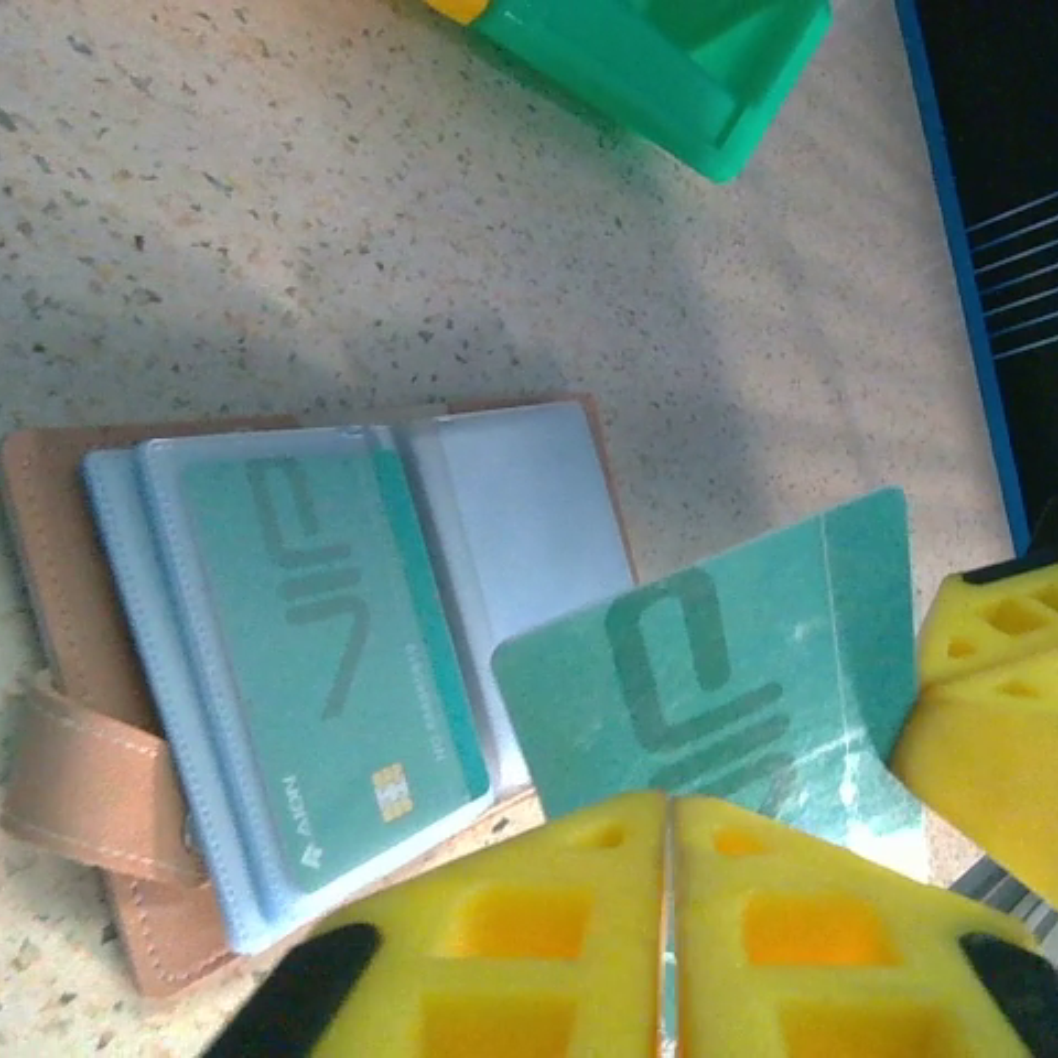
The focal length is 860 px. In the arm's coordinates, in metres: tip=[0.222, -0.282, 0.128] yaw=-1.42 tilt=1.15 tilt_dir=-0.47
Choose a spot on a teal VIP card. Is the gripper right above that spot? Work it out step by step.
Teal VIP card: pixel (748, 682)
Going straight down, the gripper lands at: (224, 842)
Gap right in the picture ≈ 0.011 m
Gap up in the picture ≈ 0.019 m
Picture right, in the arm's axes = (cos(yaw), sin(yaw)) = (cos(-1.42), sin(-1.42)) = (0.150, -0.989)
Picture up, in the arm's axes = (-sin(yaw), cos(yaw)) = (0.989, 0.150)
Move = gap right × picture right + gap up × picture up = 0.011 × (0.150, -0.989) + 0.019 × (0.989, 0.150) = (0.020, -0.008) m
New position = tip + move = (0.222, -0.282) + (0.020, -0.008) = (0.242, -0.290) m
Length of the move = √(0.020² + (-0.008)²) = 0.022 m
Lined up (within 0.02 m)? 0.022 ≥ 0.02, so no
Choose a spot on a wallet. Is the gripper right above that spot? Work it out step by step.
Wallet: pixel (95, 799)
Going straight down, the gripper lands at: (224, 842)
Gap right in the picture ≈ -0.022 m
Gap up in the picture ≈ 0.006 m
Picture right, in the arm's axes = (cos(yaw), sin(yaw)) = (cos(-1.42), sin(-1.42)) = (0.150, -0.989)
Picture up, in the arm's axes = (-sin(yaw), cos(yaw)) = (0.989, 0.150)
Move = gap right × picture right + gap up × picture up = -0.022 × (0.150, -0.989) + 0.006 × (0.989, 0.150) = (0.003, 0.023) m
New position = tip + move = (0.222, -0.282) + (0.003, 0.023) = (0.225, -0.259) m
Length of the move = √(0.003² + 0.023²) = 0.023 m
Lined up (within 0.02 m)? 0.023 ≥ 0.02, so no
